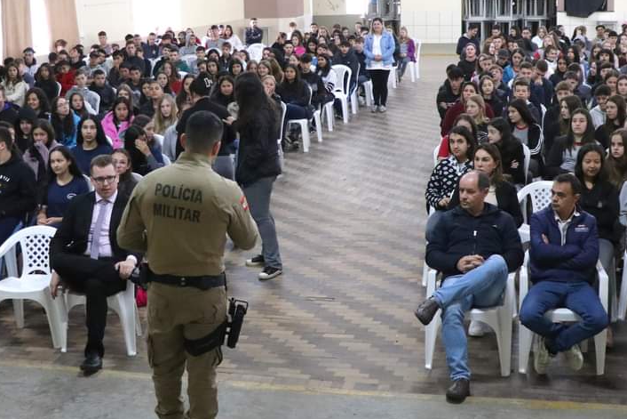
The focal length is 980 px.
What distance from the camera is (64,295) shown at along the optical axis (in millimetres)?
5334

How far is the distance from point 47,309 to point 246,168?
64.9 inches

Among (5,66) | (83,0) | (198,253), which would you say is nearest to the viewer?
(198,253)

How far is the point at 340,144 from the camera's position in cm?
1133

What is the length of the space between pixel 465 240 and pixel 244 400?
1351 millimetres

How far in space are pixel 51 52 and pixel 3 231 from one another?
7368mm

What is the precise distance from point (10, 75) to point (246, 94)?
213 inches

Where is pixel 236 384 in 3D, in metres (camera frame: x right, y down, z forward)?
(-0.37, 0.84, 4.79)

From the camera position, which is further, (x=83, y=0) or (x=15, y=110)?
(x=83, y=0)

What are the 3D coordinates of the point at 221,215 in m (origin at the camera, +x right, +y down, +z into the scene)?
(-0.34, 0.02, 3.71)

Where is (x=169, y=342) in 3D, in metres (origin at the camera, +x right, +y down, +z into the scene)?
(-0.56, 0.51, 3.84)

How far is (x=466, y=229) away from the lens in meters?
4.93

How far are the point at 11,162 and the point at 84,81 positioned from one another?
4575 millimetres

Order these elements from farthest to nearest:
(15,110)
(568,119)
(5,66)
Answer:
(5,66) > (15,110) > (568,119)

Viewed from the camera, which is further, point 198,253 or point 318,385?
point 318,385

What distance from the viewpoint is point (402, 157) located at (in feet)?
34.3

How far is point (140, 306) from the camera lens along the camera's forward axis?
224 inches

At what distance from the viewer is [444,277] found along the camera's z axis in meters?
4.99

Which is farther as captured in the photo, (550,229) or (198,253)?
(550,229)

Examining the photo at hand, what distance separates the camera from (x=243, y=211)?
3.78 meters

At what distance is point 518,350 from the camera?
5.08 m

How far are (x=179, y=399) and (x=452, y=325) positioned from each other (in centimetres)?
142

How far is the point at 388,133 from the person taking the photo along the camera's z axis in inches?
468
